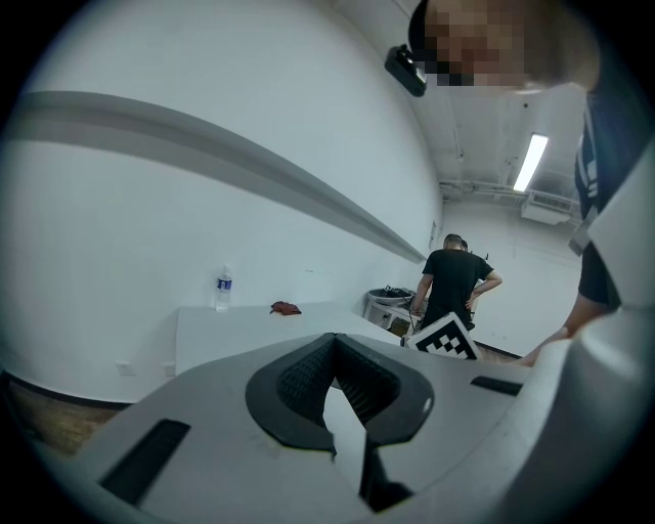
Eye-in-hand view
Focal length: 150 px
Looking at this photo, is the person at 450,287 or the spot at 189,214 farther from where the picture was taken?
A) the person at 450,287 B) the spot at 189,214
A)
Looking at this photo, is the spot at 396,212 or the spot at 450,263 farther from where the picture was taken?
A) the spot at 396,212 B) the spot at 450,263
A)
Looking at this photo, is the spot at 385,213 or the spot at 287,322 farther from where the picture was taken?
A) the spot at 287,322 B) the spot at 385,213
B)
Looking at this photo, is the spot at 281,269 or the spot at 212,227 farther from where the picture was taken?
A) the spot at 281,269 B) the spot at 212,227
A)
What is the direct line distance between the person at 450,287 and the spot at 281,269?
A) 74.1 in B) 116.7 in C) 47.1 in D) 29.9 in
C)
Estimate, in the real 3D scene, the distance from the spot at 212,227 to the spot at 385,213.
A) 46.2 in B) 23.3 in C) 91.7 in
A)
